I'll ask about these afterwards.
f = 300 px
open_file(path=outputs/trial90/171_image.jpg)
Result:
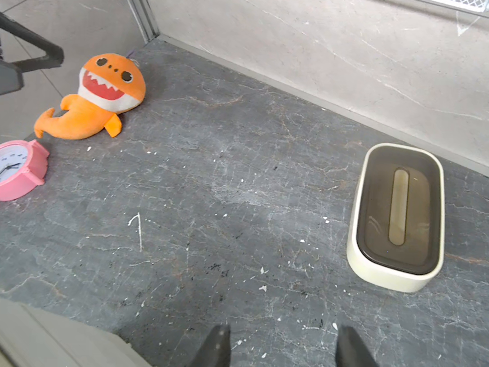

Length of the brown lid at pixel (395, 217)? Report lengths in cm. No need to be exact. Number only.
18
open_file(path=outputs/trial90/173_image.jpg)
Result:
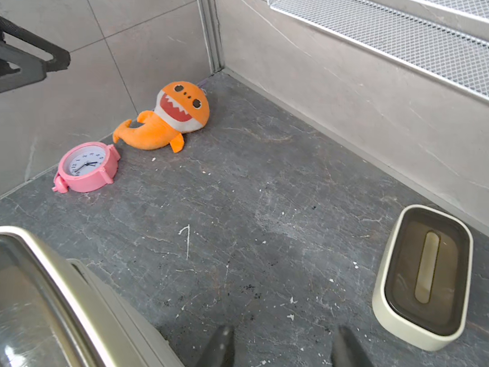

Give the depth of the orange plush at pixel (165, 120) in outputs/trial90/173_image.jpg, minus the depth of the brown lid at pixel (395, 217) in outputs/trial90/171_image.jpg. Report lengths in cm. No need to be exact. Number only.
26
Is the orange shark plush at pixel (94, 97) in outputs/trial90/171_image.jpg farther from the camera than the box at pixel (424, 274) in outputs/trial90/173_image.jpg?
Yes
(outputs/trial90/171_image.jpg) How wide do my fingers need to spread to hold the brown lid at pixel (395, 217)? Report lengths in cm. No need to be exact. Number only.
11
